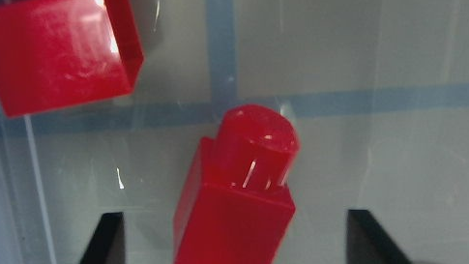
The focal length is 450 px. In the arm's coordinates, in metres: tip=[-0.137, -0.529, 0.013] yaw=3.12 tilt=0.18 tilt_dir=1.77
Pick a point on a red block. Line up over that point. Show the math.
Red block: at (57, 48)
Spot straight below the gripper: (233, 228)
Error right in the picture ~ -0.050 m
Error up in the picture ~ 0.073 m
Picture right, in the arm's axes = (cos(yaw), sin(yaw)) = (cos(3.12), sin(3.12)) = (-1.000, 0.022)
Picture up, in the arm's axes = (-sin(yaw), cos(yaw)) = (-0.022, -1.000)
Move = error right * picture right + error up * picture up = -0.050 * (-1.000, 0.022) + 0.073 * (-0.022, -1.000) = (0.048, -0.074) m
Goal = tip + move = (-0.137, -0.529) + (0.048, -0.074) = (-0.089, -0.603) m
Length of the move = sqrt(0.048**2 + (-0.074)**2) = 0.088 m
Lined up to begin with (within 0.02 m)? 0.088 >= 0.02, so no
